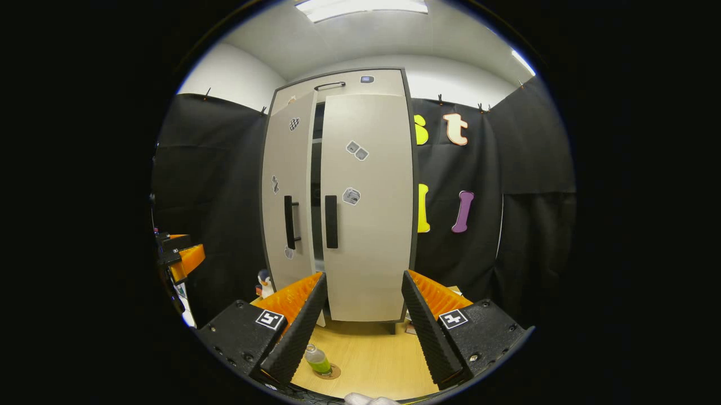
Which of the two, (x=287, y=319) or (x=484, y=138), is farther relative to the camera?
(x=484, y=138)

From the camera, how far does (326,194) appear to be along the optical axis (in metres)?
0.422

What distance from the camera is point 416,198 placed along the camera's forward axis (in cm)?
42.3

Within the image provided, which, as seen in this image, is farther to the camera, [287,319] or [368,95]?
[368,95]

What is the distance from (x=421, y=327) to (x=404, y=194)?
376 millimetres

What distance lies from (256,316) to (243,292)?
3.712ft

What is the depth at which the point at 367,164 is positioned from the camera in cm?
41.1

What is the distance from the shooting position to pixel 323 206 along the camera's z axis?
419mm

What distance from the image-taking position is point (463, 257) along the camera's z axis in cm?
93.1

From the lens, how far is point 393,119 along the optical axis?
39.0 centimetres

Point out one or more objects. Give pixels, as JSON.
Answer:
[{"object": "counter", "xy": [372, 360]}, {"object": "bottle", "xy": [317, 360]}]

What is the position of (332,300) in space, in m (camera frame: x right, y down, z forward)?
(-0.090, 0.301, 0.466)

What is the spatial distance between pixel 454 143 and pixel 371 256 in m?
0.951

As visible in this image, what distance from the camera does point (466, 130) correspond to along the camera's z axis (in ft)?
2.685

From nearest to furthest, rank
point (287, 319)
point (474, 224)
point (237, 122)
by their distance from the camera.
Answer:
point (287, 319) < point (237, 122) < point (474, 224)

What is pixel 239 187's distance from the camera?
0.748 metres

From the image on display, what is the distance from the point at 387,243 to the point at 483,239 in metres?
0.874

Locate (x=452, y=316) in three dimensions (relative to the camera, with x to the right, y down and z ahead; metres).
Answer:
(0.050, 0.063, 0.065)
